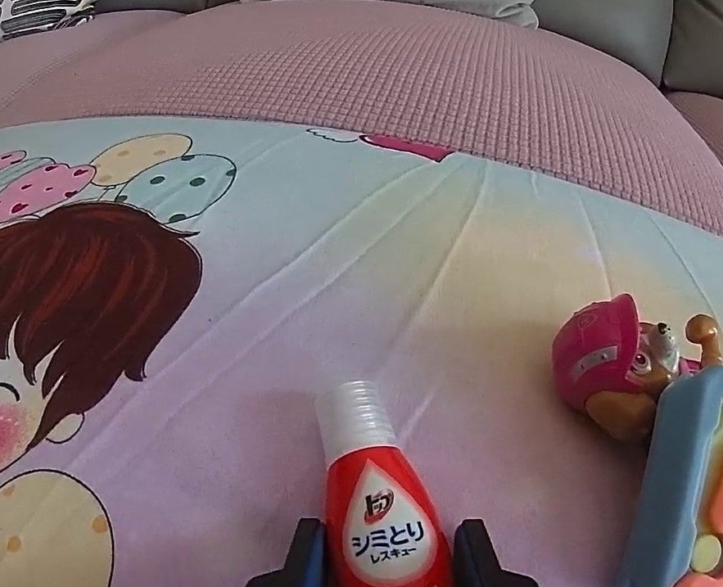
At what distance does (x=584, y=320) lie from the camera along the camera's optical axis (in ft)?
0.46

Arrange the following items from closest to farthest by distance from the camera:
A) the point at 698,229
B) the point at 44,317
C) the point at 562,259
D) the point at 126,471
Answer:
the point at 126,471 < the point at 44,317 < the point at 562,259 < the point at 698,229

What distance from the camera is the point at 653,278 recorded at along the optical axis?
202 mm

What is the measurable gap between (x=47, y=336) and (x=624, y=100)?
0.49 meters

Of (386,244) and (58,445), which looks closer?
(58,445)

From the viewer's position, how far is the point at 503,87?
378mm

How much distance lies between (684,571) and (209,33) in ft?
1.93

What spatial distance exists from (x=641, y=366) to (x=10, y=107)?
1.868 ft

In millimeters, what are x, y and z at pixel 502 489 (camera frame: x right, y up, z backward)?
(39, -53, -128)

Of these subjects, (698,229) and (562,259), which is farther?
(698,229)

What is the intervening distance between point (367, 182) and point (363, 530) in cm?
17.0

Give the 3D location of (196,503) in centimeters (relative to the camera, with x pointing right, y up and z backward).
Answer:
(-4.5, -5.4, -12.0)

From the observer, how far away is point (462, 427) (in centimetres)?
14.2

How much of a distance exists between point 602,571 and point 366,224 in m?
0.16

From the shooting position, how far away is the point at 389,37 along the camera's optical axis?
45.5 cm

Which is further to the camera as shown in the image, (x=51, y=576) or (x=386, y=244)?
(x=386, y=244)

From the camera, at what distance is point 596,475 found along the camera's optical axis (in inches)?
5.17

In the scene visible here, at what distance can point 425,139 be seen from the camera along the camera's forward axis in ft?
1.01

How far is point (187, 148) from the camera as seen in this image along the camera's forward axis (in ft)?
0.86

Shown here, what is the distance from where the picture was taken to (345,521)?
107 millimetres

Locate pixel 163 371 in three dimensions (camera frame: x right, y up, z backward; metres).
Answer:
(-0.063, -0.022, -0.150)

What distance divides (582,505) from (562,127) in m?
0.30

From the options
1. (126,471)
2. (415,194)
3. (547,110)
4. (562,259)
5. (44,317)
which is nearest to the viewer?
(126,471)
